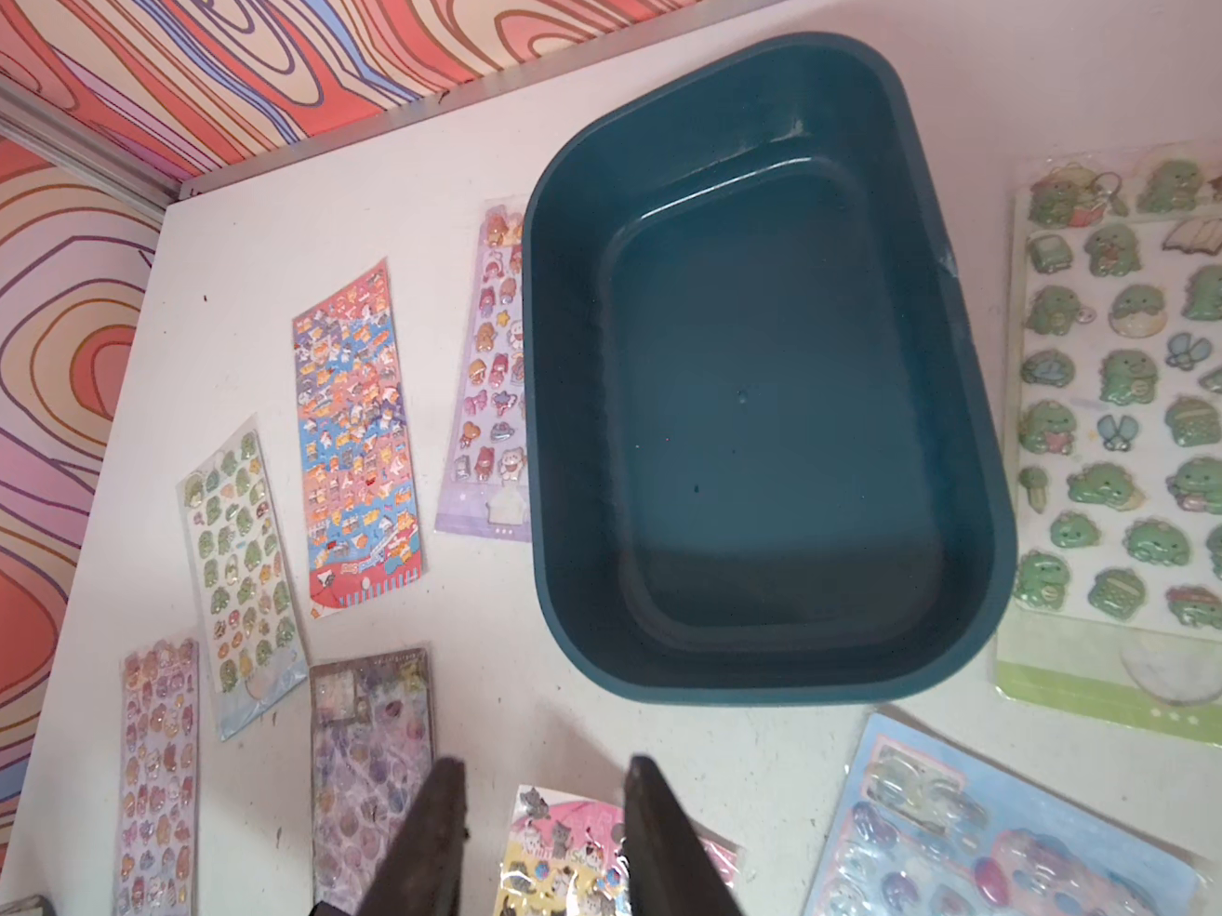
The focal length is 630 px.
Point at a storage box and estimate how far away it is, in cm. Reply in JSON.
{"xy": [759, 383], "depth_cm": 30.3}
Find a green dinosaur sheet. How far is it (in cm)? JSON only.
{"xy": [1192, 420], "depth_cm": 22.2}
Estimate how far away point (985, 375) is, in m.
0.258
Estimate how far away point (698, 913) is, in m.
0.065
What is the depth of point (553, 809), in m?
0.304
